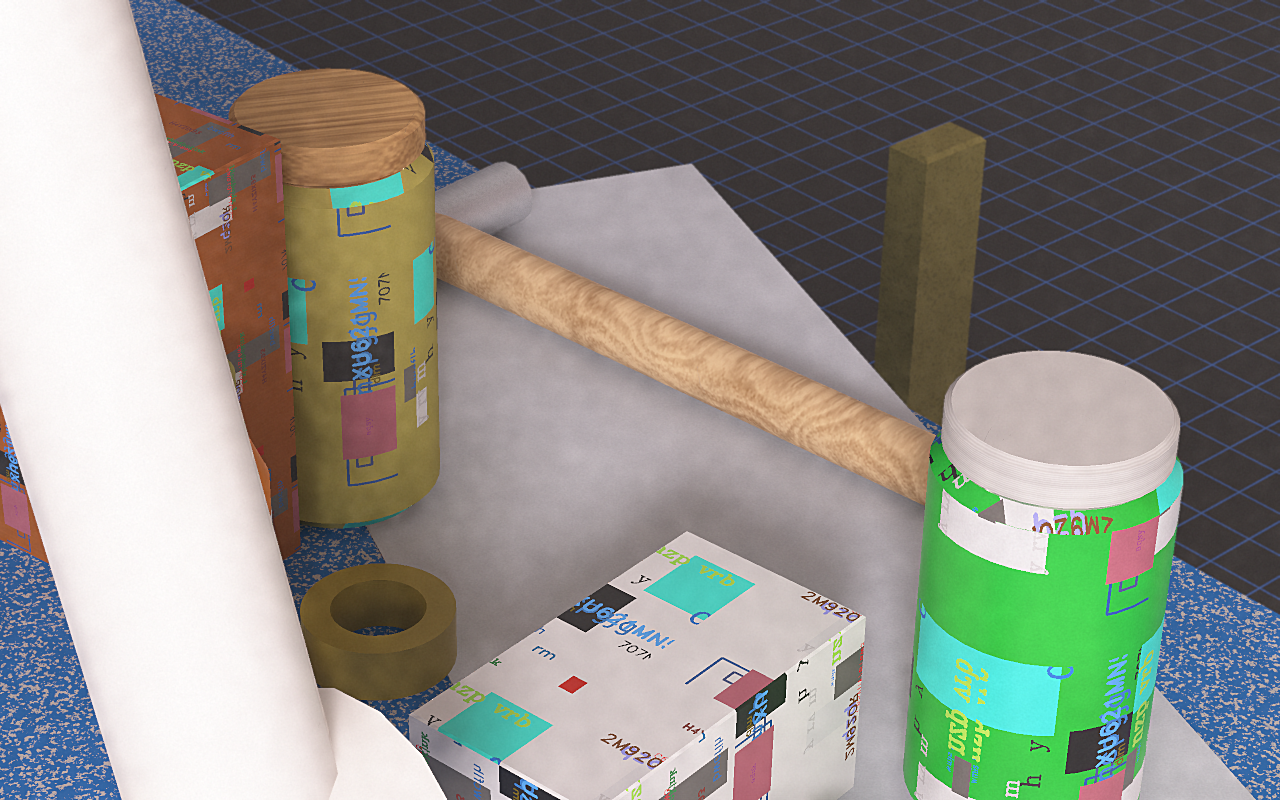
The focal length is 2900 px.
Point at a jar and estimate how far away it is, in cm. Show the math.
Location: (357, 288)
Edge pixels: (319, 69), (397, 514)
Size in the image = sqrt((397 - 319)^2 + (514 - 69)^2) = 452 px
True size: about 16.0 cm
Depth = focal length * true size / size in the image = 2900 * 16.0 / 452 = 102.7 cm
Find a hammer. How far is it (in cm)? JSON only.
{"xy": [663, 339], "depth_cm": 110.9}
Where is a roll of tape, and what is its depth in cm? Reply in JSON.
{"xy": [383, 655], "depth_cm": 94.0}
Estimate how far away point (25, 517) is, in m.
1.01
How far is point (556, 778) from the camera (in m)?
0.81
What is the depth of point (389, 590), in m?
0.98
